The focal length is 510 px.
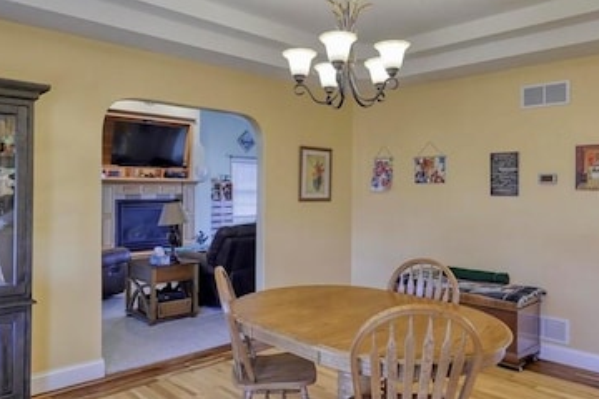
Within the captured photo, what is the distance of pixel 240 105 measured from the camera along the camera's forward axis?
4.48m

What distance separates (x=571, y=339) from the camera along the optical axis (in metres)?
3.73

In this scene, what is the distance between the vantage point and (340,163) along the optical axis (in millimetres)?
5254

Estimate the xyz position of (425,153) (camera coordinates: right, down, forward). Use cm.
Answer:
(120, -43, 472)

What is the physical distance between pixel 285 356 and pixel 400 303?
0.70 metres

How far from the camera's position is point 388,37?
4.18m

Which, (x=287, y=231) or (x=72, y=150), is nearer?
(x=72, y=150)

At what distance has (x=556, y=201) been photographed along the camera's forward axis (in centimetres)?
383

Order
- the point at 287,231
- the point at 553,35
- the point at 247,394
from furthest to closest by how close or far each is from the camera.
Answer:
the point at 287,231
the point at 553,35
the point at 247,394

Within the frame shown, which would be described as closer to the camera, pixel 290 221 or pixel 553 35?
pixel 553 35

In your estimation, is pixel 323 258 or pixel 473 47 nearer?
pixel 473 47

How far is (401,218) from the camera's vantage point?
4.92 metres

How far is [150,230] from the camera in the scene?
323 inches

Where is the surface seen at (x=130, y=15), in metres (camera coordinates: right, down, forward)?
(-1.07, -1.18, 3.46)

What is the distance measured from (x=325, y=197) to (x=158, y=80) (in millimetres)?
1921

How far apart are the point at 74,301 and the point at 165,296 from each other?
1.85m

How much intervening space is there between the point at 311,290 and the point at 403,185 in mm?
2162

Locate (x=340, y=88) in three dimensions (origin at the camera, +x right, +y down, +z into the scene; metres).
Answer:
(0.22, -0.56, 2.62)

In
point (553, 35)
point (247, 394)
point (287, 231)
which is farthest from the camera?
point (287, 231)

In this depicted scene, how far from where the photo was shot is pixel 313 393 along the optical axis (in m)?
3.41

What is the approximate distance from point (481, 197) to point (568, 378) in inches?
63.3

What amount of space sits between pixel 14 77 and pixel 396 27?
2.63m

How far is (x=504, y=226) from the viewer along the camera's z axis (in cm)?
415
